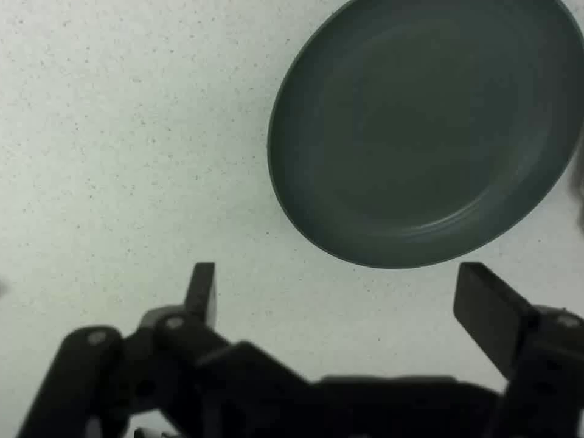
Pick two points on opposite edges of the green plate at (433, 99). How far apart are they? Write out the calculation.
Physical size ≈ 26.7 cm
Opposite edges: (269, 133), (578, 133)
Apparent size = 578 − 269 = 309 px
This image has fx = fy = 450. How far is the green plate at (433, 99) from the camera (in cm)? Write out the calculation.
Depth = focal length × physical size ÷ apparent size = 450 × 26.7 ÷ 309 = 38.9 cm
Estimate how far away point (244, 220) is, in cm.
43.1
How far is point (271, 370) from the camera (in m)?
0.091
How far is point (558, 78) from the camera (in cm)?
35.9
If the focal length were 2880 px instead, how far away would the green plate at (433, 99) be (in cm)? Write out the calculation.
Depth = focal length × physical size ÷ apparent size = 2880 × 26.7 ÷ 309 = 248.9 cm
